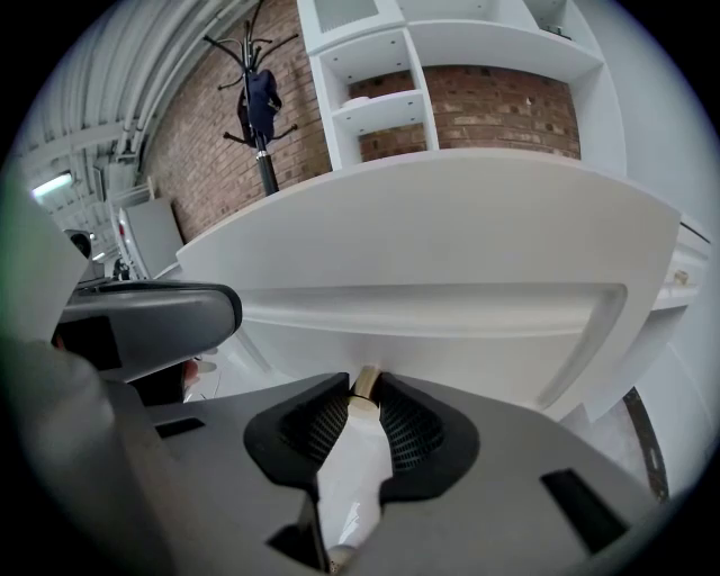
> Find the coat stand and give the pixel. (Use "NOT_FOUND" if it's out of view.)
(x=267, y=173)
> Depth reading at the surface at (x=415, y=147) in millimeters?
578 mm.
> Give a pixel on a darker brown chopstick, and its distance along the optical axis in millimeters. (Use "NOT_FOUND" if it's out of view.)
NOT_FOUND
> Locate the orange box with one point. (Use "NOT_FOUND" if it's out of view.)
NOT_FOUND
